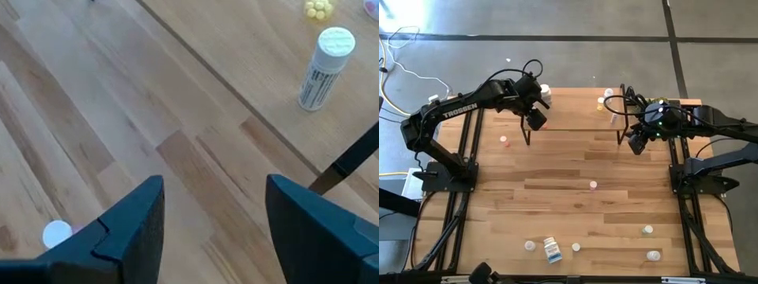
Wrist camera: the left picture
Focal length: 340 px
(1) What would it take, sideways and vertically, for the arm to point at the narrow white bottle at x=324, y=70 (centimeters)?
Solution: Correction is 6.5 centimetres to the right and 2.0 centimetres up.
(2) Approach-axis distance from fingertips to the narrow white bottle at x=324, y=70, please. Give it in centimeters.
Solution: 9.4 centimetres.
